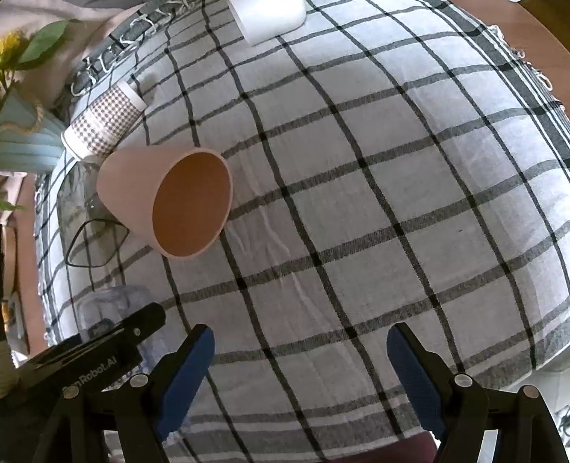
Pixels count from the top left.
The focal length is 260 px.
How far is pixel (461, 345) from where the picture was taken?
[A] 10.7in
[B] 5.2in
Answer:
B
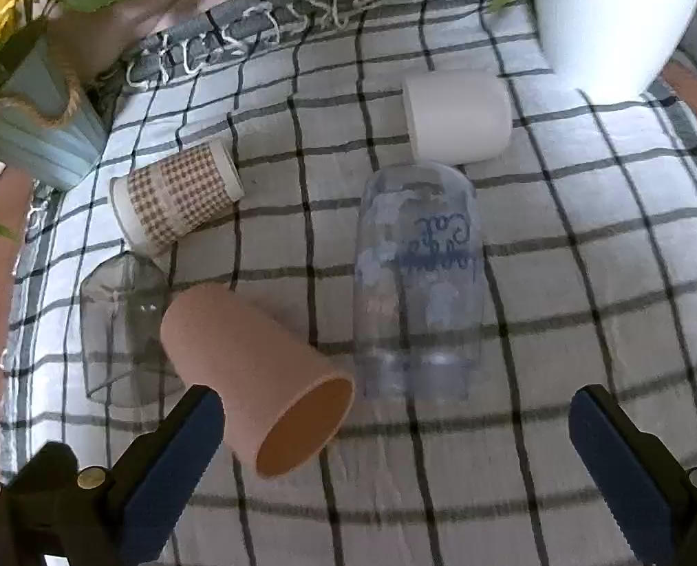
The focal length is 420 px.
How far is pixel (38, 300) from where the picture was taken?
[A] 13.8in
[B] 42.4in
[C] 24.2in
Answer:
A
